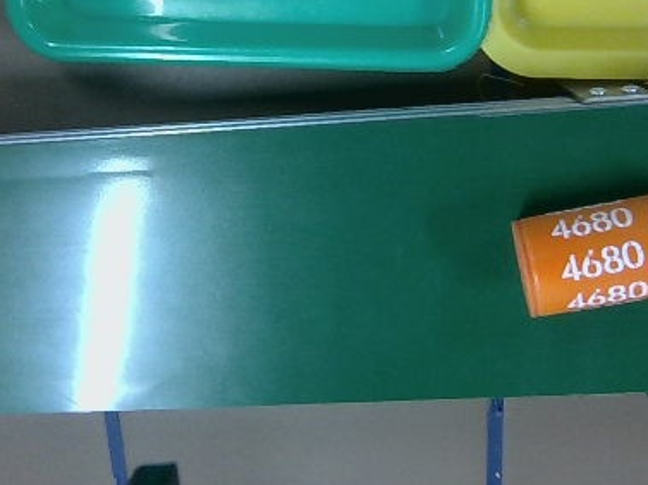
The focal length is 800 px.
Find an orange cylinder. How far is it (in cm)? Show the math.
Position in the image: (643, 248)
Edge pixels: (606, 204), (625, 302)
Size in the image = sqrt((625 - 606)^2 + (302 - 204)^2) = 100 px
Actual size: about 4.5 cm
Depth = focal length * actual size / size in the image = 800 * 4.5 / 100 = 36.0 cm
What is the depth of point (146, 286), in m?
0.410
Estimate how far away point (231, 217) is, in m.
0.397
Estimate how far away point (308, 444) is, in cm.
51.2
